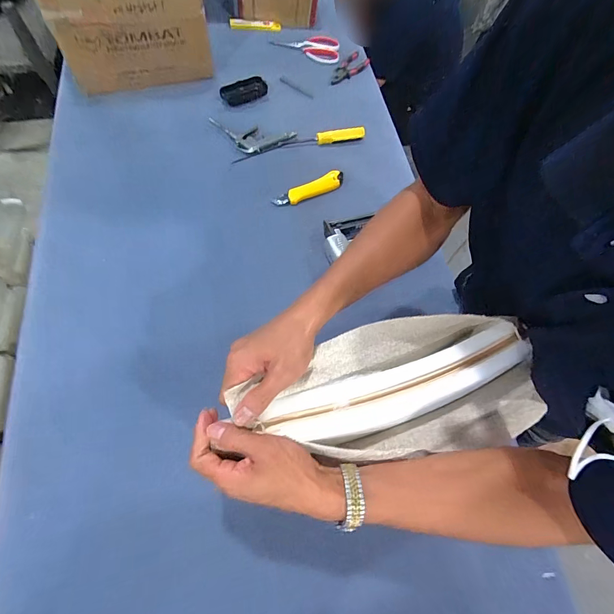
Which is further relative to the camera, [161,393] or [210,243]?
[210,243]

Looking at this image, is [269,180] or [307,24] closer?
[269,180]

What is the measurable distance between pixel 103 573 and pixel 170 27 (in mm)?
950

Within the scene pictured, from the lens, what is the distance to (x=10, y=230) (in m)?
1.029

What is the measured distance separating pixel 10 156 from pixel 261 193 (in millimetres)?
1616

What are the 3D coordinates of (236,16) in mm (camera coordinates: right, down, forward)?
(-188, -770, 889)

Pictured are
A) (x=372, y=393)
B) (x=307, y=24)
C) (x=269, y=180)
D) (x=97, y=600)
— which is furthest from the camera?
(x=307, y=24)

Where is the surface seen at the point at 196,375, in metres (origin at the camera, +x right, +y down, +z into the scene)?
(-0.185, 0.115, 0.562)

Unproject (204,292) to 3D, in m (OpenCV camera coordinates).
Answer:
(-0.190, -0.027, 0.619)

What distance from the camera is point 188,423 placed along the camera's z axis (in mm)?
521

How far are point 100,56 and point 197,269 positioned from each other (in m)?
0.512

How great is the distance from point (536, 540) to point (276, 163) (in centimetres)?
73.1

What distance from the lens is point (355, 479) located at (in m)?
0.319

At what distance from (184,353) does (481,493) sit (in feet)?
1.538

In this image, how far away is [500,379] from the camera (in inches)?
15.78

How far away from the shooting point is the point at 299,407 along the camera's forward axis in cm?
33.7

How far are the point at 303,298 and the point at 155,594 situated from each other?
0.438 metres

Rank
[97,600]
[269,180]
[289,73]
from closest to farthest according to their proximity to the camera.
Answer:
1. [97,600]
2. [269,180]
3. [289,73]

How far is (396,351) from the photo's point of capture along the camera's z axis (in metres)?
0.392

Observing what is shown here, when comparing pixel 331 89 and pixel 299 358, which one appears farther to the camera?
pixel 331 89

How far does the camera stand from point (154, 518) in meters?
0.467

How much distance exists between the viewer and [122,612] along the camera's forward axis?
1.387 feet

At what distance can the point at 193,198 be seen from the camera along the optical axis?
0.682 meters
